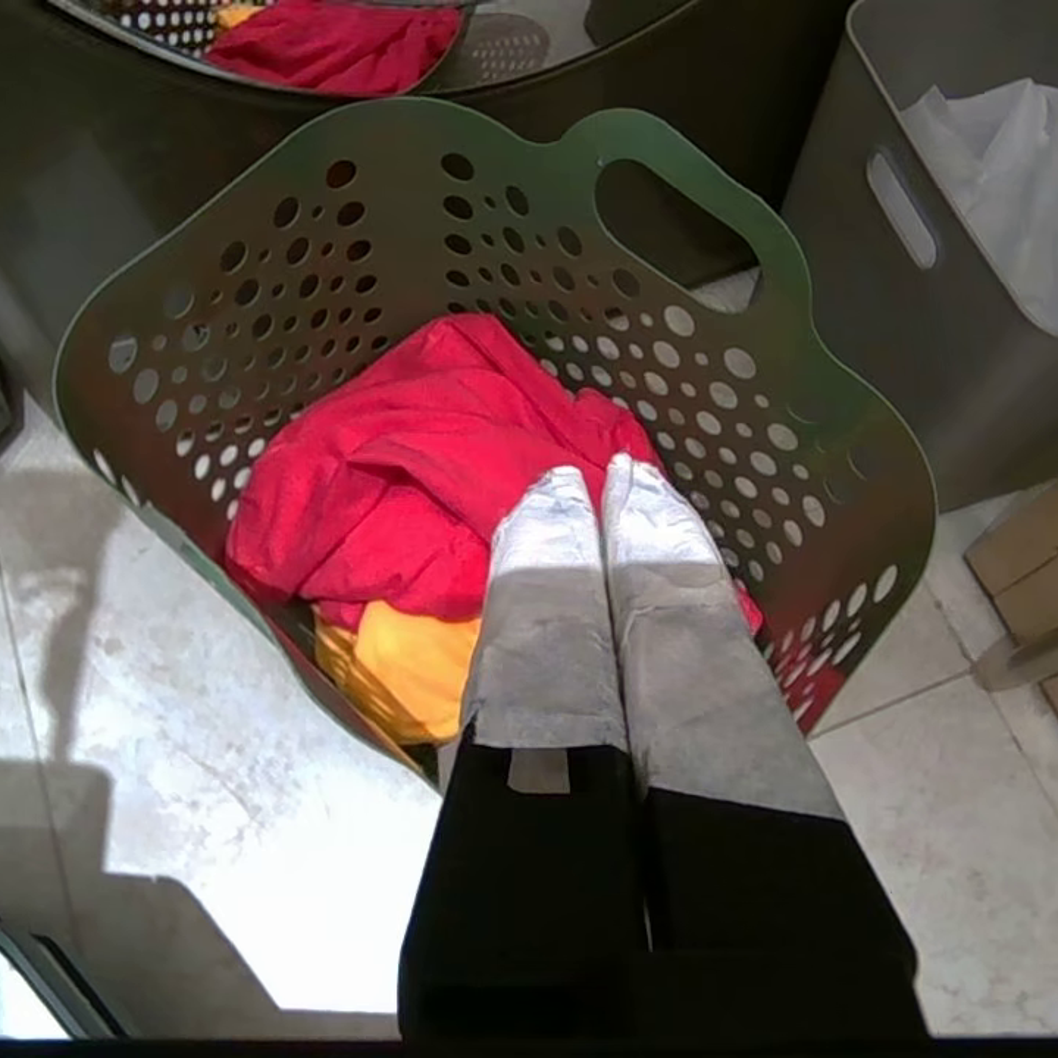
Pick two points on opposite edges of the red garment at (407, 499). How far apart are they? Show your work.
True size ≈ 21.0 cm
Endpoints: (290, 597), (552, 379)
Size in the image = √((552 − 290)² + (597 − 379)²) = 341 px
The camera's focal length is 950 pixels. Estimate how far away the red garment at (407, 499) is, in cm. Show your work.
Depth = focal length × true size / size in the image = 950 × 21.0 / 341 = 58.5 cm
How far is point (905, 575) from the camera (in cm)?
43.5
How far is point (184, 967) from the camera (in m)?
0.610
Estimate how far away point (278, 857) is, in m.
0.637
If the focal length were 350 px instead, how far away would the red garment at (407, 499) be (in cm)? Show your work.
Depth = focal length × true size / size in the image = 350 × 21.0 / 341 = 21.6 cm
